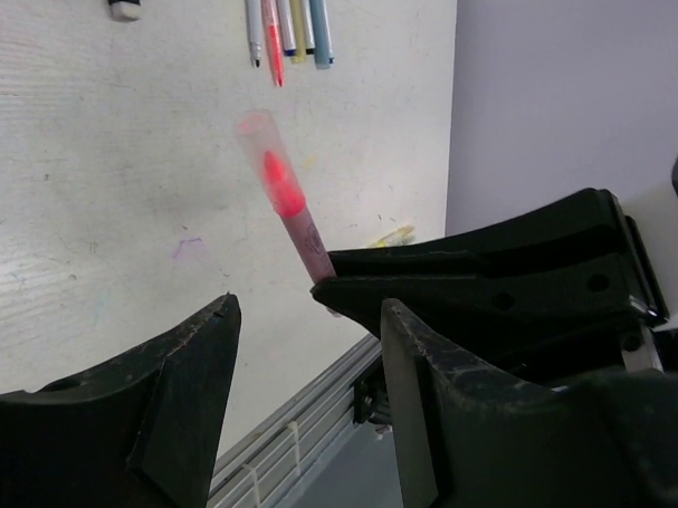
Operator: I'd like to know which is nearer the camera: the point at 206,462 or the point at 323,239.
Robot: That would be the point at 206,462.
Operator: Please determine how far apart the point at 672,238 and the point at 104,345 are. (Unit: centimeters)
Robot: My estimate is 28.9 cm.
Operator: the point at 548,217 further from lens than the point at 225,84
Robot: Nope
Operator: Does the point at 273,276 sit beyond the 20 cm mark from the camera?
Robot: Yep
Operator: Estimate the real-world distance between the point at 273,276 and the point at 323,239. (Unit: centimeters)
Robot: It comes to 8.5 cm.
